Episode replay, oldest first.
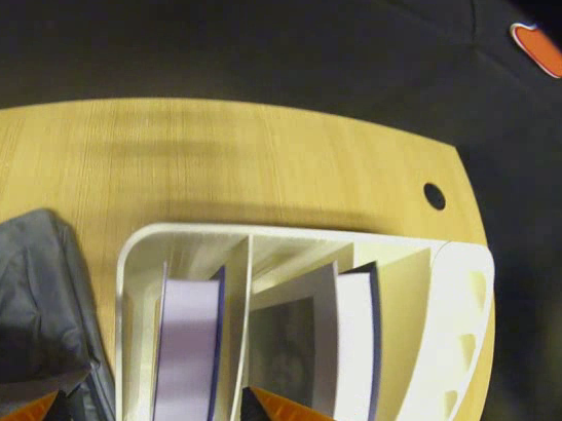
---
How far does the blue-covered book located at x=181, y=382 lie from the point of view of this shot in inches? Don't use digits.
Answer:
five inches
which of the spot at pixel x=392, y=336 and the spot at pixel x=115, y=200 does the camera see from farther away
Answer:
the spot at pixel x=115, y=200
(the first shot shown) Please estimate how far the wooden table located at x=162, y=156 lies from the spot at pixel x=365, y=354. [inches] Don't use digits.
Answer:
fifteen inches
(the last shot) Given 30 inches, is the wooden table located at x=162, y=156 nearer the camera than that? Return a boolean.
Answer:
true
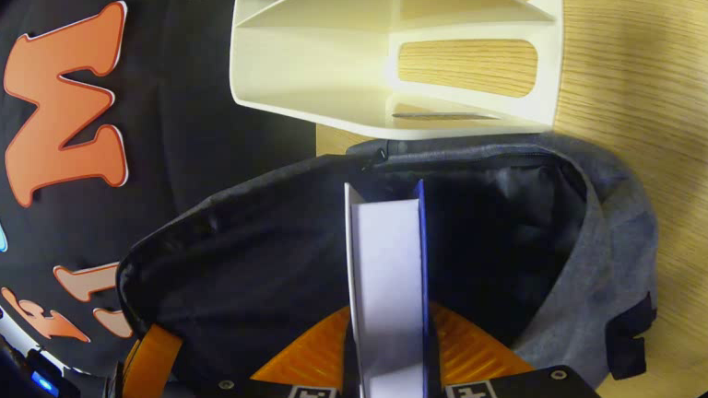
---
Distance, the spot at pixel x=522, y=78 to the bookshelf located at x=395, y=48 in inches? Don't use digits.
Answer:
six inches
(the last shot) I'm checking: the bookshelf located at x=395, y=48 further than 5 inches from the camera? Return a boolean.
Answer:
true
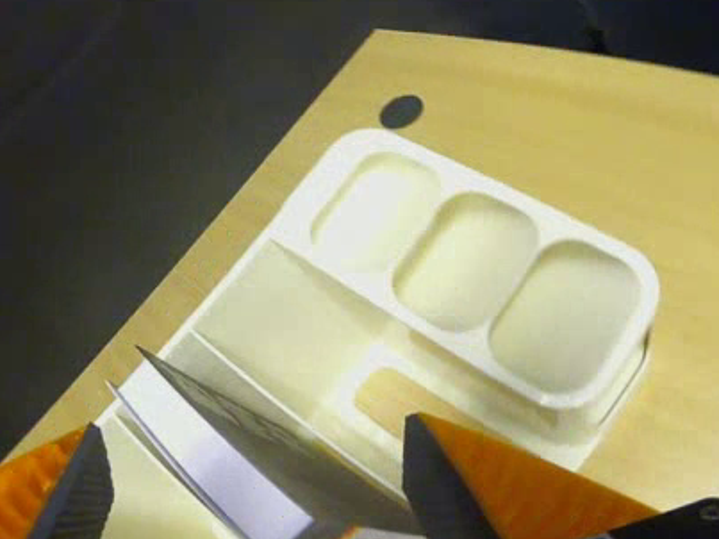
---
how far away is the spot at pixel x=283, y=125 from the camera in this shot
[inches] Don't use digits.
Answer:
twenty-seven inches
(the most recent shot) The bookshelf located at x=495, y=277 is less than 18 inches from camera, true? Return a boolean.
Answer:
true
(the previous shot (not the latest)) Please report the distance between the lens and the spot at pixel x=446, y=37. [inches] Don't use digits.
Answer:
nine inches
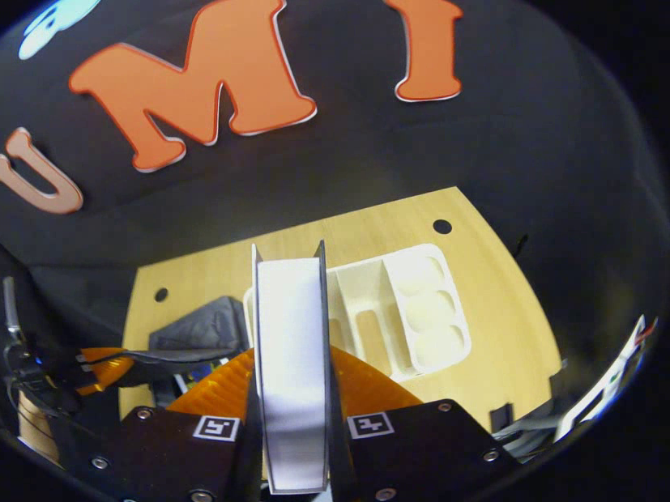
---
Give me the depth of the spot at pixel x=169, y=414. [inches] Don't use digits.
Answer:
two inches
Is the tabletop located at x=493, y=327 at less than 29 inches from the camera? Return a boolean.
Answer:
true
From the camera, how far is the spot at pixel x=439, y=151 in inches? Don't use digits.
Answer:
twenty-three inches
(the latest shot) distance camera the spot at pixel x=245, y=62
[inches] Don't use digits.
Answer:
eleven inches
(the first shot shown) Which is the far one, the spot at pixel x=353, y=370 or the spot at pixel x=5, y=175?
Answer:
the spot at pixel x=5, y=175
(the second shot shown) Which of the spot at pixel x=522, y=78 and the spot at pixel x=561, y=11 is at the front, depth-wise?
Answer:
the spot at pixel x=561, y=11
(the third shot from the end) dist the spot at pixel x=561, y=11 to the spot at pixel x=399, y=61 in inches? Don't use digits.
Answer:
seven inches
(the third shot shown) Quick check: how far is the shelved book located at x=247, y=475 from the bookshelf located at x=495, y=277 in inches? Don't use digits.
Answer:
seven inches
